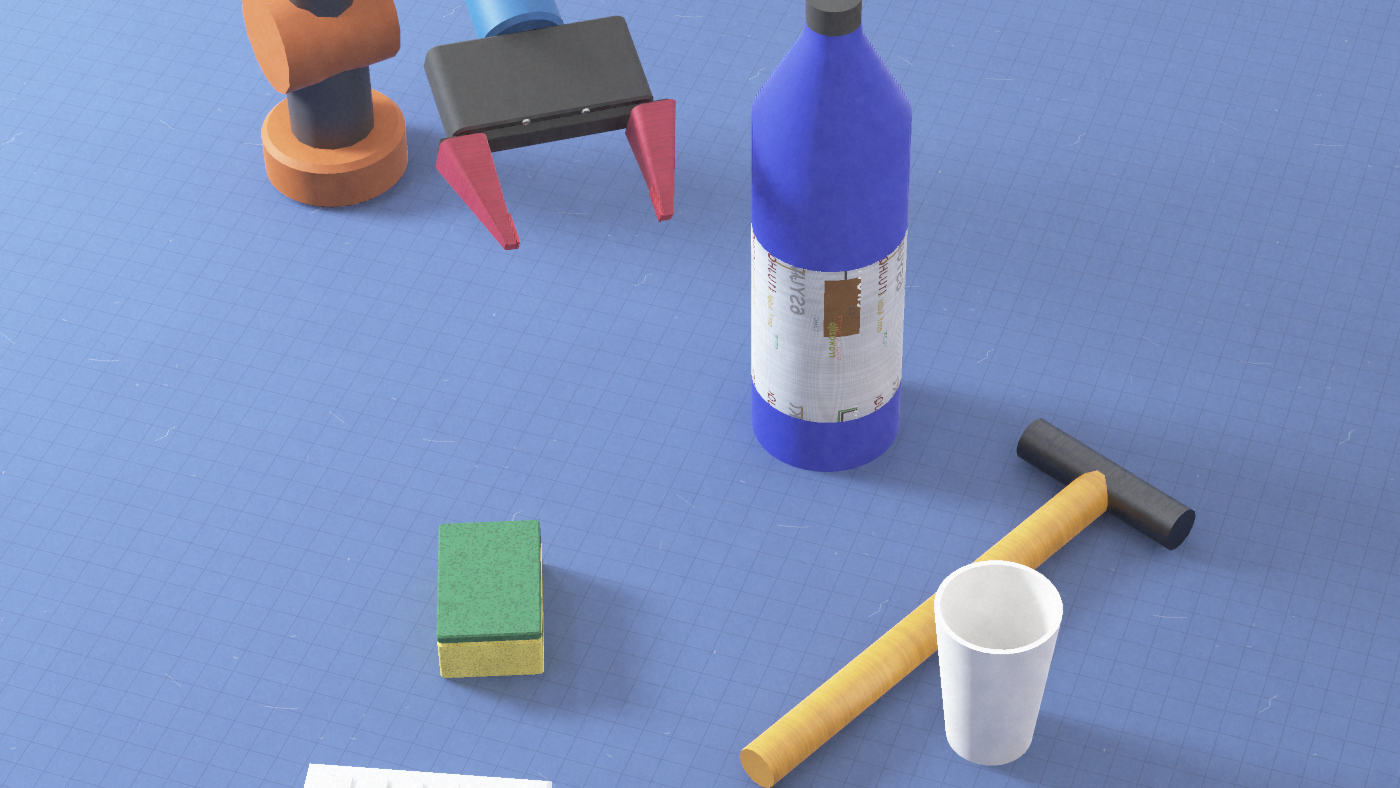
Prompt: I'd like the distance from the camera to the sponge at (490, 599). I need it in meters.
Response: 1.78 metres

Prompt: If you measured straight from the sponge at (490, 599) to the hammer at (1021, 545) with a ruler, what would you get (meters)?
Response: 0.30 metres

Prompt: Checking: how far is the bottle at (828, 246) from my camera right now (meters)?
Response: 1.78 metres

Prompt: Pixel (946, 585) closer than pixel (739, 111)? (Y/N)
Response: Y

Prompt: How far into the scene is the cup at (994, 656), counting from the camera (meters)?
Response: 1.66 metres

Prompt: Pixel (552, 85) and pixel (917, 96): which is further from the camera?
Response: Pixel (917, 96)

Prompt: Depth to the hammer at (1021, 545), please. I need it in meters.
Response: 1.82 metres

